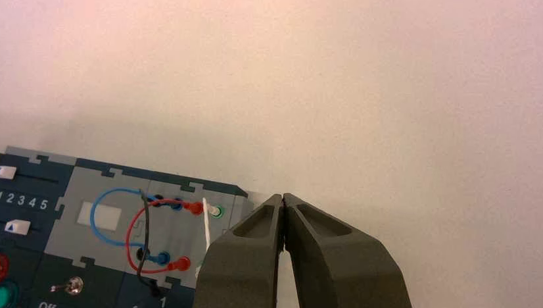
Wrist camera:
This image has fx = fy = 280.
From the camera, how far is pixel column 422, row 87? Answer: 404 mm.
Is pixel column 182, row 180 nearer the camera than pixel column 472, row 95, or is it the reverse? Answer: Pixel column 182, row 180.
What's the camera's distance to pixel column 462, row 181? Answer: 365 mm.
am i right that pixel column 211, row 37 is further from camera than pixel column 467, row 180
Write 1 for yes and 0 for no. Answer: 1
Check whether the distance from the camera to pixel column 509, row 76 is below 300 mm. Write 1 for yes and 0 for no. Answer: 0
